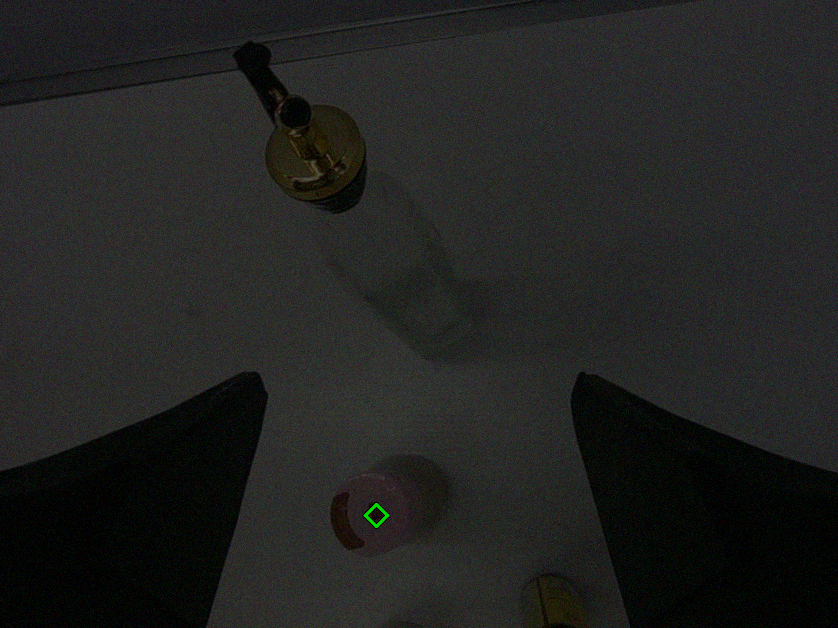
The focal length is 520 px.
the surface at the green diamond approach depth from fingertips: 2.3 centimetres.
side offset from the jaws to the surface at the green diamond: 2.2 centimetres left.
